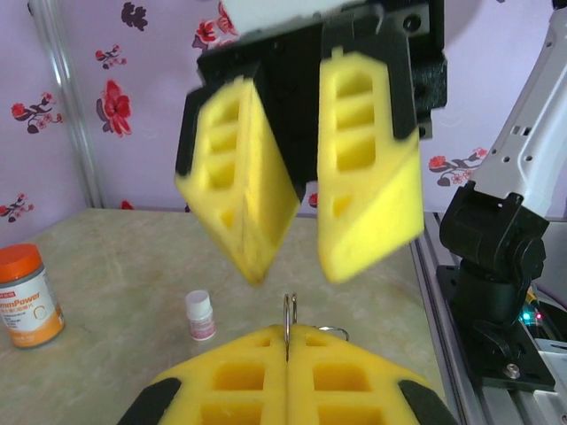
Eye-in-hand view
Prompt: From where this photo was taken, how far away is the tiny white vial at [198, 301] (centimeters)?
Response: around 37.7 cm

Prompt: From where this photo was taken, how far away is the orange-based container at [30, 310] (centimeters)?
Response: around 37.4 cm

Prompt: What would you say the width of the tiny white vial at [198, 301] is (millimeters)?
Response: around 28 mm

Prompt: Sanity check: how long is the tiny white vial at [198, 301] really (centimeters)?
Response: around 5.7 cm

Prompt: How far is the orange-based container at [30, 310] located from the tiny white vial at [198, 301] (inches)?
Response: around 7.2 in

